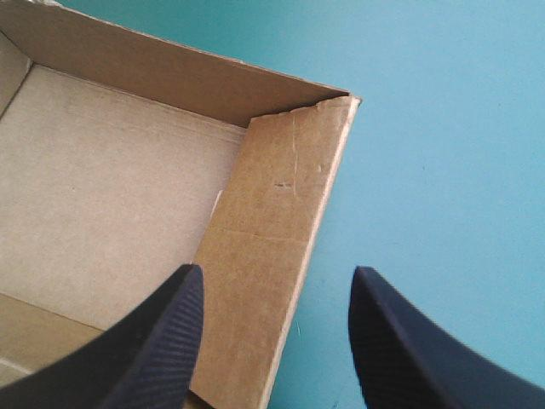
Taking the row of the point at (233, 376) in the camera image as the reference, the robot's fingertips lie above it.
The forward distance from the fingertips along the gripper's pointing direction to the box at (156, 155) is 0.22 m.
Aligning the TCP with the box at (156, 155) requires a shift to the left.
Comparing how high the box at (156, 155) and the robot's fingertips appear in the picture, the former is higher.
